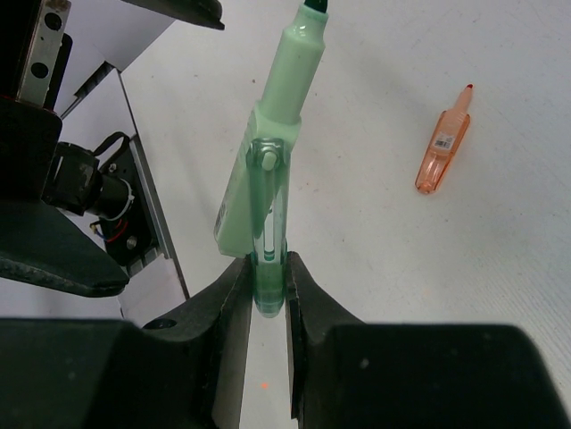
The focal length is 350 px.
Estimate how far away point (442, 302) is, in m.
0.304
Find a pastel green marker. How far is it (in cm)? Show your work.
Pixel: (274, 118)
Edges: (249, 118), (297, 135)
Size in the image = sqrt((297 - 249)^2 + (135 - 118)^2) = 51 px
Physical size: about 1.3 cm
Distance from the camera = focal length * physical size / size in the image = 350 * 1.3 / 51 = 8.9 cm
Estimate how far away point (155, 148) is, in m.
0.542
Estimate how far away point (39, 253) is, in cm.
10.8
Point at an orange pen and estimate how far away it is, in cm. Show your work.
Pixel: (452, 124)
Edges: (420, 192), (471, 84)
Size in the image = sqrt((471 - 420)^2 + (192 - 84)^2) = 119 px
Physical size: about 11.9 cm
Distance from the camera = focal length * physical size / size in the image = 350 * 11.9 / 119 = 35.0 cm
